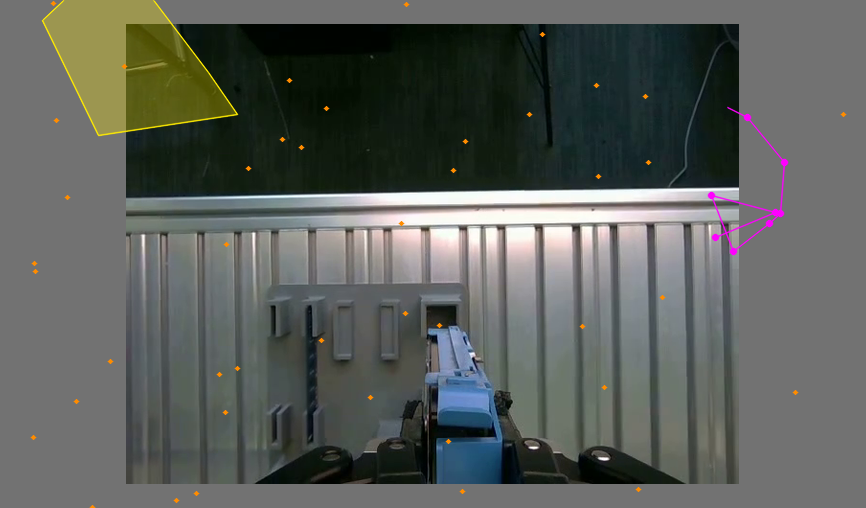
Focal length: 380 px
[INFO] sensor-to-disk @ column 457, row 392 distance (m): 0.133
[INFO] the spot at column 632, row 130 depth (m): 1.243
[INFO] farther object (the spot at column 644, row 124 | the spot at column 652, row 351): spot at column 644, row 124
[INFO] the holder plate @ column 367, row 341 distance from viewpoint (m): 0.384
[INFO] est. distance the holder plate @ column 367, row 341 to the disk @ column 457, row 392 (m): 0.264
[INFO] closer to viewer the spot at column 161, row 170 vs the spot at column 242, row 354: spot at column 242, row 354
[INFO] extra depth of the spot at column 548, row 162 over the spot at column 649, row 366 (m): 0.839
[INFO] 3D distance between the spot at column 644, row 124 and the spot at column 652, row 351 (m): 1.113
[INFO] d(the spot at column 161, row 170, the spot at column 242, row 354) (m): 1.147
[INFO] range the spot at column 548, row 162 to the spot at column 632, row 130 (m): 0.305
